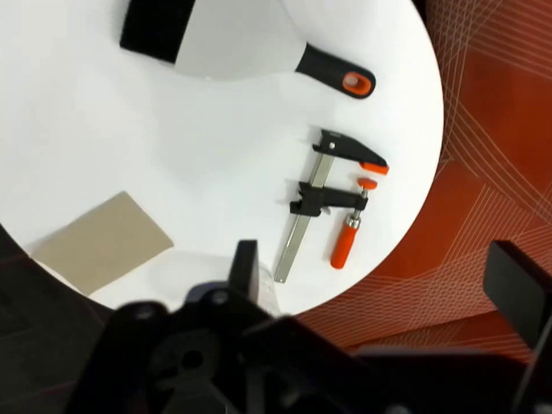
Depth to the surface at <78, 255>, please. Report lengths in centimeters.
about 60.1 centimeters
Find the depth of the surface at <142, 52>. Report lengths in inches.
about 18.4 inches
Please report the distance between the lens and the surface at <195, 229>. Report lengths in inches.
about 23.8 inches
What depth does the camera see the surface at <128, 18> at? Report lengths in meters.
about 0.448 meters
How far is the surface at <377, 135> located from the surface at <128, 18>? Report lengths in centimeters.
about 32.3 centimeters
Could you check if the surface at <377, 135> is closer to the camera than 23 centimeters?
no
